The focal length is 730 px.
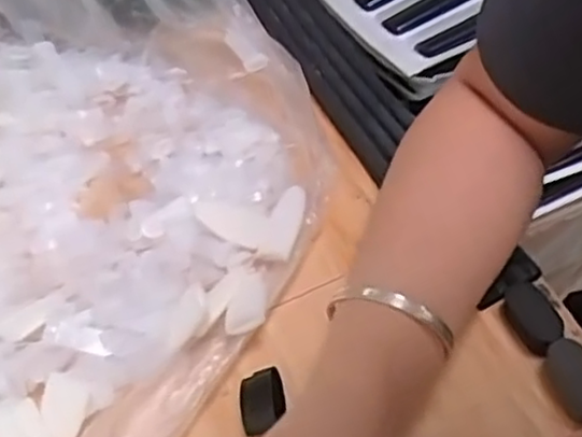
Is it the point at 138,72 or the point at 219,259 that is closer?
the point at 219,259

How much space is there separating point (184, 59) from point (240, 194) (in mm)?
135

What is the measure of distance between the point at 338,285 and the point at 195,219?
9.5cm

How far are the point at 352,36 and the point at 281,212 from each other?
8.13 inches

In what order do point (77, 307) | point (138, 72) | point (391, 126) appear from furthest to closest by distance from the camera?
point (138, 72) > point (391, 126) > point (77, 307)

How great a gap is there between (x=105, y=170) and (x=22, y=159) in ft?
0.18

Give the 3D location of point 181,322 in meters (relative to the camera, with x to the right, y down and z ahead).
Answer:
(-0.058, 0.055, 0.389)

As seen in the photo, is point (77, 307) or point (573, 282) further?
point (573, 282)

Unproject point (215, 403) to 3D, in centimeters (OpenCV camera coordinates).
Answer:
(-3.9, 9.5, 37.9)

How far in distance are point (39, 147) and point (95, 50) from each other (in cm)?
9.0

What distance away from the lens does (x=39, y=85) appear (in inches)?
21.11

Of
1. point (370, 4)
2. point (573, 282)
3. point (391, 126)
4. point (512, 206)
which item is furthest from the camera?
point (573, 282)

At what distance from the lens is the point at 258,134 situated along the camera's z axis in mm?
474

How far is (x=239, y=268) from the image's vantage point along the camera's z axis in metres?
0.42

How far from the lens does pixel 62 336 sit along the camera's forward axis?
1.296 ft

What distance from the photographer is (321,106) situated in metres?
0.49

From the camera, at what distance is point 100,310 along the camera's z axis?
1.336ft

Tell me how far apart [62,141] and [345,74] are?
0.670 ft

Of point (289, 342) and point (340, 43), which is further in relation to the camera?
point (340, 43)

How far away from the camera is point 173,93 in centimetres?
51.9

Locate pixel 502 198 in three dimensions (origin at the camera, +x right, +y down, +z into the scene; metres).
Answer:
(0.106, -0.010, 0.361)

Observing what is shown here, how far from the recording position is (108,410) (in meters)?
0.37

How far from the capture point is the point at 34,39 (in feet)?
1.80
